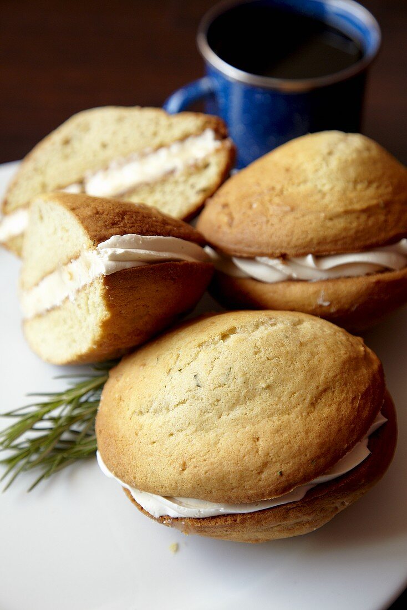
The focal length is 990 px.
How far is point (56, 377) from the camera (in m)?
0.347
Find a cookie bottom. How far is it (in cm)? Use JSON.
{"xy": [303, 507], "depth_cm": 28.9}
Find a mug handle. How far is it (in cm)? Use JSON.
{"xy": [188, 95], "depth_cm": 44.8}
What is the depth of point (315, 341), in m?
0.301
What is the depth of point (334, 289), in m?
0.330
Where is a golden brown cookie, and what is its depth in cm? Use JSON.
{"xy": [238, 408], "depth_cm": 28.9}
